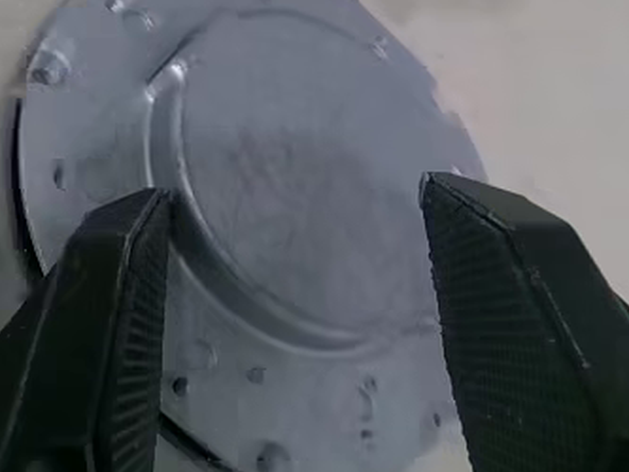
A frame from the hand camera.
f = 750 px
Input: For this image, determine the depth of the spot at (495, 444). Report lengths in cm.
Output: Somewhere near 8.1 centimeters.
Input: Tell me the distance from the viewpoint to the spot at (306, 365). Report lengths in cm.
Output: The spot at (306, 365) sits about 11.6 centimeters away.
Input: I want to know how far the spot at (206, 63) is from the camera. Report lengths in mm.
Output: Roughly 117 millimeters from the viewpoint.
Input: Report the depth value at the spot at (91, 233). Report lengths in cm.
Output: It's 8.1 centimeters away.
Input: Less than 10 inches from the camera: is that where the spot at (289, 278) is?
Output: yes
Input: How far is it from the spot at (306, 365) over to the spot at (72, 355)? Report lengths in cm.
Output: They're about 5.5 centimeters apart.
